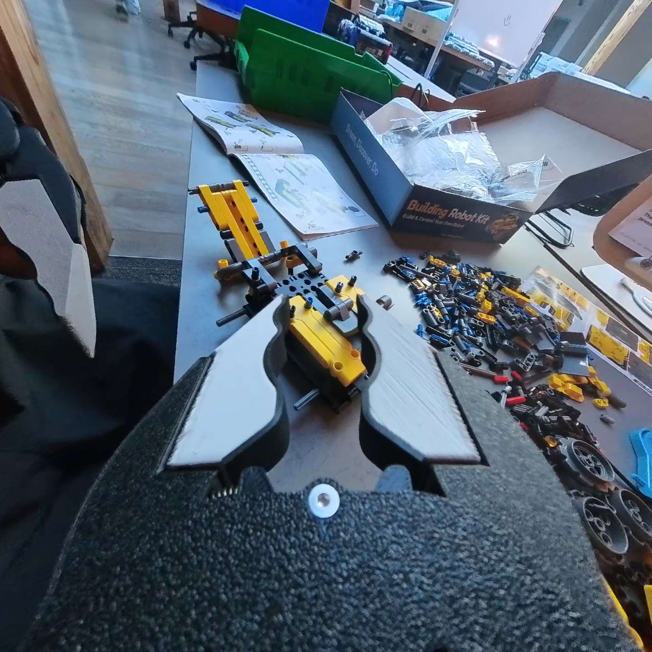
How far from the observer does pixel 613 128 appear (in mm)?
473

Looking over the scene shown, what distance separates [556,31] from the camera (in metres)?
4.518

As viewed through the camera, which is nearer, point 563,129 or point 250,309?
point 250,309

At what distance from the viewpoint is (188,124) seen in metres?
1.906

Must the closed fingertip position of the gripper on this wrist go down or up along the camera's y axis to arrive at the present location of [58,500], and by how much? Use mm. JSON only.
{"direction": "down", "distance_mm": 137}

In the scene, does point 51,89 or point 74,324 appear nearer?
point 74,324

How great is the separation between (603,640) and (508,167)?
0.506 m

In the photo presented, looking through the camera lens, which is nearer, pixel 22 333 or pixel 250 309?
pixel 250 309

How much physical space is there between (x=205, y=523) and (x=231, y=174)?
0.381m

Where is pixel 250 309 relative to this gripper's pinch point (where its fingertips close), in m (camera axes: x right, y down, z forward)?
(-0.056, 0.002, 0.050)

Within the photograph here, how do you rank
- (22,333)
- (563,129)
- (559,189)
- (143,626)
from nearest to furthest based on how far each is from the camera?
(143,626), (22,333), (559,189), (563,129)

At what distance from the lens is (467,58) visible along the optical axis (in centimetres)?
247.5

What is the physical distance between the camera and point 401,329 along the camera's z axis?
108mm

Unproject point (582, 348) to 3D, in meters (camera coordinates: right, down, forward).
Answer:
(0.274, 0.024, 0.292)

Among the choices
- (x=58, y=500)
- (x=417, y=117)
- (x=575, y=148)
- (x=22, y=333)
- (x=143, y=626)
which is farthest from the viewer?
(x=575, y=148)

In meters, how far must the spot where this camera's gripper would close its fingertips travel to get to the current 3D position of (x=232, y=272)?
0.096

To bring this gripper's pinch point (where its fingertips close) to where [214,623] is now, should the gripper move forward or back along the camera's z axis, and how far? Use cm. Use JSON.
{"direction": "back", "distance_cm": 11.5}

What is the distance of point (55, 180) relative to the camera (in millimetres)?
155

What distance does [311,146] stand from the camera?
469 mm

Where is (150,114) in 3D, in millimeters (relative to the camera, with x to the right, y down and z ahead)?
(-1173, -1415, 1834)

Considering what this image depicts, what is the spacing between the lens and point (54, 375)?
23.4cm

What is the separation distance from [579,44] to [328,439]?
774.1cm

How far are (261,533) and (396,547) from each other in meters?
0.023

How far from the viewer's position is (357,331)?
0.188 m

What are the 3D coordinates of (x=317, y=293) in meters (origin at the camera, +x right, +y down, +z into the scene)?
(-0.007, -0.025, 0.214)

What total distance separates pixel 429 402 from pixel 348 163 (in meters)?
0.494

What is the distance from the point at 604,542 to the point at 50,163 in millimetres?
412
